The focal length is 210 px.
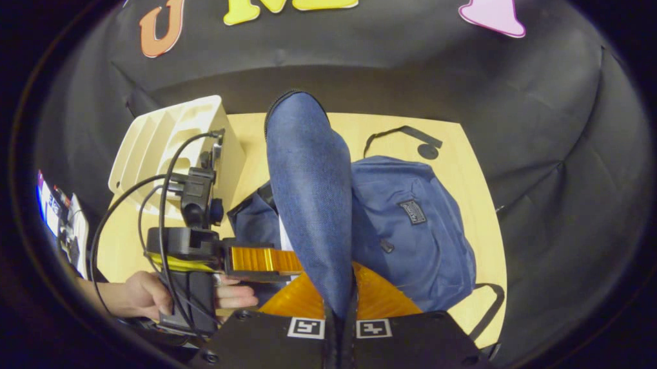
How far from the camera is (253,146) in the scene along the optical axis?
539 mm

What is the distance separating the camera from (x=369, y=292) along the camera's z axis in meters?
0.10

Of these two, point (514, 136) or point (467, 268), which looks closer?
point (467, 268)

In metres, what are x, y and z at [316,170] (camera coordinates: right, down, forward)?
(-0.006, -0.008, 0.114)

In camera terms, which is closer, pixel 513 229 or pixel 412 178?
pixel 412 178

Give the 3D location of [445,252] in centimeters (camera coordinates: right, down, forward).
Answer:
(18.7, 12.3, 28.8)

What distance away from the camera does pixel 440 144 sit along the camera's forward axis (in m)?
0.50

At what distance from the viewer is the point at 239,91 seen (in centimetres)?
53.7

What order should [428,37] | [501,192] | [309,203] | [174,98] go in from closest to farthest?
[309,203], [428,37], [174,98], [501,192]

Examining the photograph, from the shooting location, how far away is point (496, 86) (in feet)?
1.19

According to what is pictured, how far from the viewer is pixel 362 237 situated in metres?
0.32

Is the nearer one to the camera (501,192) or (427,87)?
(427,87)

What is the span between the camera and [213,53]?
16.54 inches

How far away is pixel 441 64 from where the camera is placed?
0.37 meters

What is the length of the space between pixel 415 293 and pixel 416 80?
20.17 inches

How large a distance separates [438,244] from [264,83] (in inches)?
23.23

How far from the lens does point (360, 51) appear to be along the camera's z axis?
385 mm

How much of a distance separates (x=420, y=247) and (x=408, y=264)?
38 millimetres

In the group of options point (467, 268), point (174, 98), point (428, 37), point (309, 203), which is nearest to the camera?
point (309, 203)

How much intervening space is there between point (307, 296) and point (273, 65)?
0.55 meters

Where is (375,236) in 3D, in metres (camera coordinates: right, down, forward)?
(0.074, 0.093, 0.322)

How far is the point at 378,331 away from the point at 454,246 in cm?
30.0

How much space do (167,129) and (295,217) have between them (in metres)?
0.50
